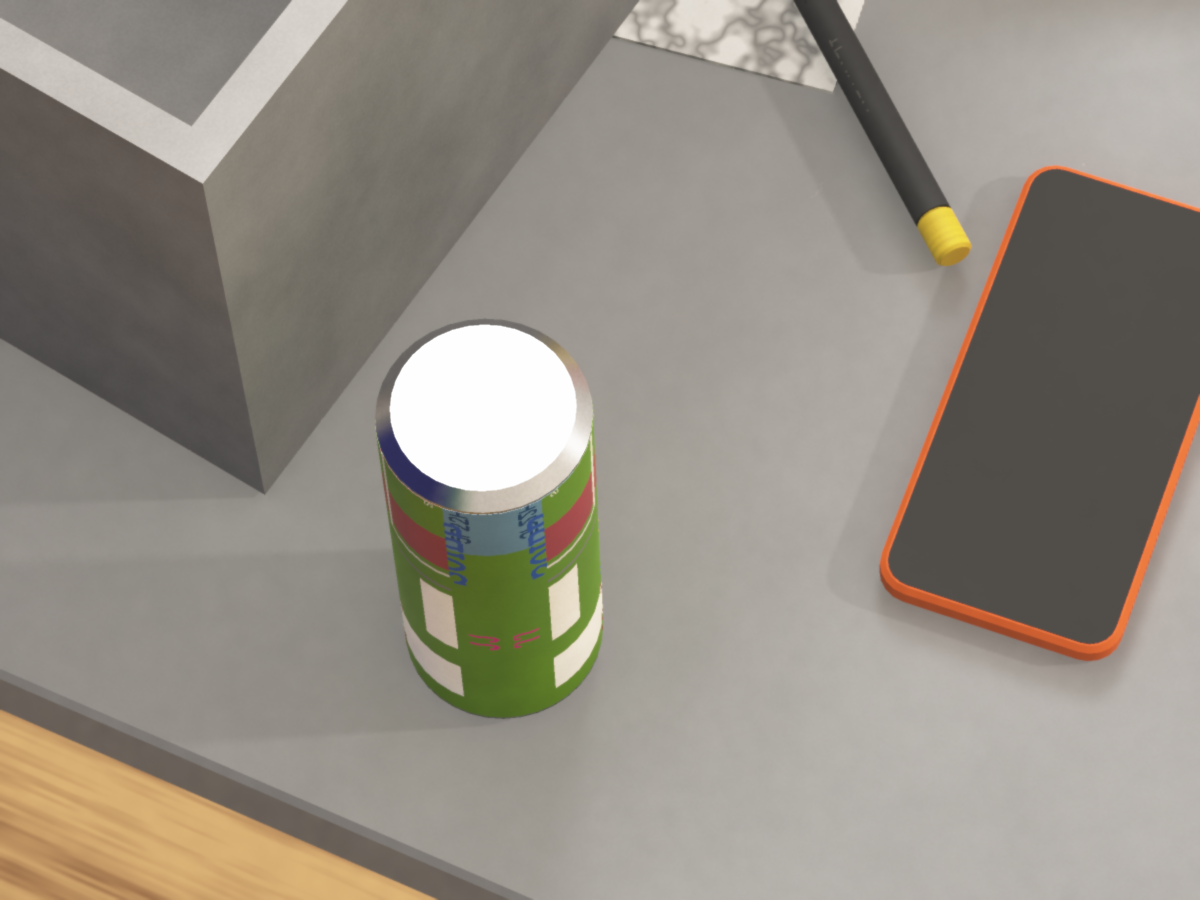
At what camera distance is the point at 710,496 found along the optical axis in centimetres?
121.2

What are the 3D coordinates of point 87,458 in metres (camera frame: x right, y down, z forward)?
(-0.141, 0.002, 1.221)

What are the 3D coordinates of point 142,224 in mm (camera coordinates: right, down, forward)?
(-114, -56, 1105)

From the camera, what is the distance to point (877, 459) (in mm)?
1216

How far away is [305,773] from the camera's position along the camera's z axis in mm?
1178

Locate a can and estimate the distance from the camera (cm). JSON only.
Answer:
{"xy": [493, 515], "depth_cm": 106.8}

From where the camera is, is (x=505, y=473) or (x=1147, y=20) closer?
(x=505, y=473)

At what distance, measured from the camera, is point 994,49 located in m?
1.27

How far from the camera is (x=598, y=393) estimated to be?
122.7 centimetres

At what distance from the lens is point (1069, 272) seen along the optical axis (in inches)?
48.48

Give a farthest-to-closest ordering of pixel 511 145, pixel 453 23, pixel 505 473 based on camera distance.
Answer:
pixel 511 145, pixel 453 23, pixel 505 473

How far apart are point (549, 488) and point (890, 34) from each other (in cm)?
26.3

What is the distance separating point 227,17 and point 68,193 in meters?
0.17

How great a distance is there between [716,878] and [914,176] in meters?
0.21

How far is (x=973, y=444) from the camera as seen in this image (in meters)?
1.21

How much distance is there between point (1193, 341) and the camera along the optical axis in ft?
4.01

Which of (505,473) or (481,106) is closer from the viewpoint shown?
(505,473)

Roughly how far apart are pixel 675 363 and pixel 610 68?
0.320ft
